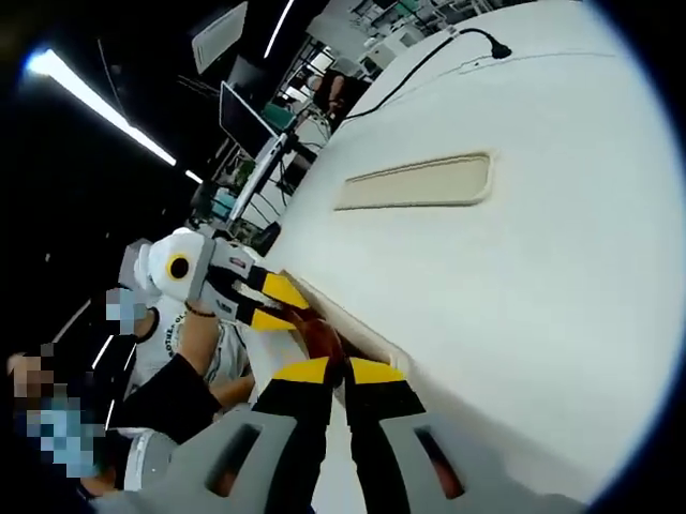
I'd like the distance from the camera to point (279,148). Use mm. Return JSON.
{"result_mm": 518}
Point (430,152) vs point (327,331): is the first one farther from the camera? Return JSON.
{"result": true}
Depth of point (483,265) from the viewer (mm)? Return JSON.
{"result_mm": 124}
